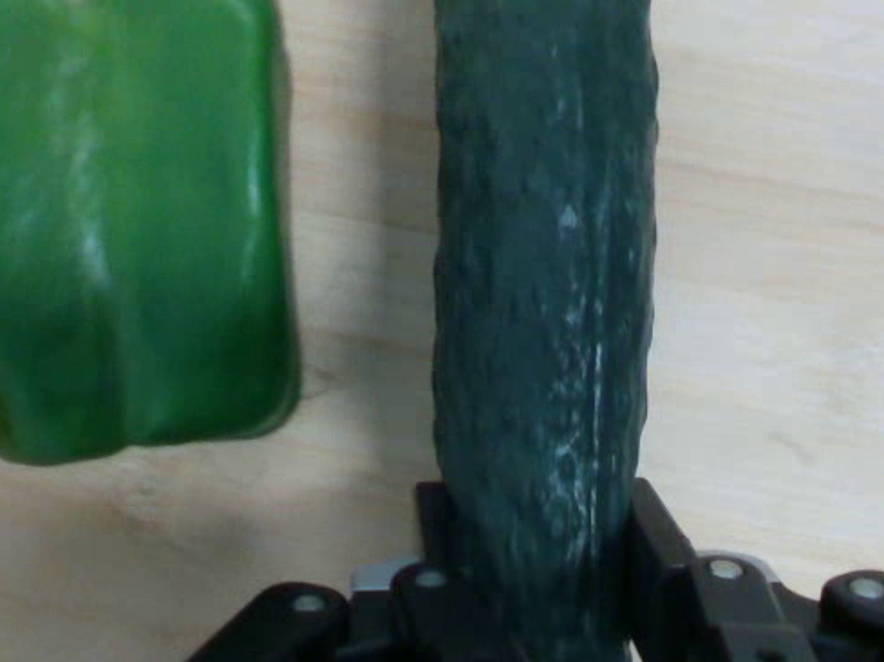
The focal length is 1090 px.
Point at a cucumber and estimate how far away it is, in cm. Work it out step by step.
Location: (546, 348)
Endpoints: (434, 348), (648, 349)
Size in the image = √((648 - 434)² + (349 - 348)²) = 214 px
Actual size ≈ 3.4 cm
Depth = focal length × actual size / size in the image = 1090 × 3.4 / 214 = 17.3 cm
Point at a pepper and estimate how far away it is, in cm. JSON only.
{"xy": [96, 221], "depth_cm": 17.2}
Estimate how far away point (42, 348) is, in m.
0.173
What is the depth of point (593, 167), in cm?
16.9
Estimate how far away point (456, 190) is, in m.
0.178
